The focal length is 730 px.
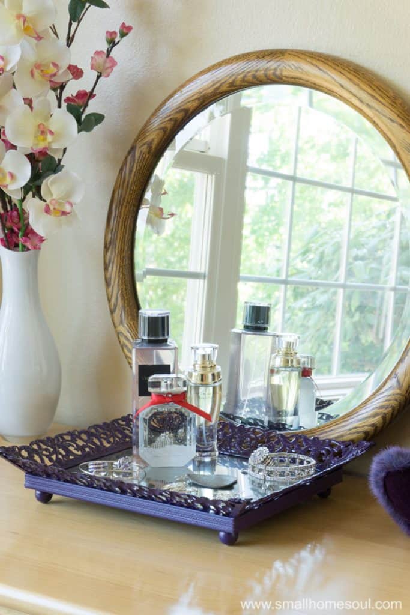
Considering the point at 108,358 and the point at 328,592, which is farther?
the point at 108,358

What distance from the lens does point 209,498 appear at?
770 mm

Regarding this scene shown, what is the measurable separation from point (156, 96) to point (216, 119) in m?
0.15

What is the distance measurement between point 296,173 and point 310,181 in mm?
24

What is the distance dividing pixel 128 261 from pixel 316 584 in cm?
65

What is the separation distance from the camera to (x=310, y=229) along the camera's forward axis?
100 centimetres

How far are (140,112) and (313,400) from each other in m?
0.56

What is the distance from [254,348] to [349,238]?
0.20 m

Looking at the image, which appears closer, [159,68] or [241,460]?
[241,460]

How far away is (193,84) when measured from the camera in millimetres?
1095

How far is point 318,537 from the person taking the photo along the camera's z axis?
0.77 meters

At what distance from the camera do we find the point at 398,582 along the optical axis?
2.21ft

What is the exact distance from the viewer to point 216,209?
108 centimetres

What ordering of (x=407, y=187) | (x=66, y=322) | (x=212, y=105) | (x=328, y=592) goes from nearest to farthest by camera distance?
(x=328, y=592)
(x=407, y=187)
(x=212, y=105)
(x=66, y=322)

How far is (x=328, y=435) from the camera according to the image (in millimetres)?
968

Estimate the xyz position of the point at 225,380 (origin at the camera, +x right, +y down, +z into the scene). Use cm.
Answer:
(3, 11, 107)

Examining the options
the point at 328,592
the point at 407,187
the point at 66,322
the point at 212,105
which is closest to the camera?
the point at 328,592

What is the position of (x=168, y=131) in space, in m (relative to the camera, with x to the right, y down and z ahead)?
(-0.06, -0.27, 1.12)

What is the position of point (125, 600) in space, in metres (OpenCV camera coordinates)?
(-0.07, 0.25, 0.61)

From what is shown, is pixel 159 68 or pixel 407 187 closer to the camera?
pixel 407 187

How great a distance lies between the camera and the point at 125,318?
46.3 inches

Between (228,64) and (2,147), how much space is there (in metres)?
0.35

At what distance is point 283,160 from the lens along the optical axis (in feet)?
3.35
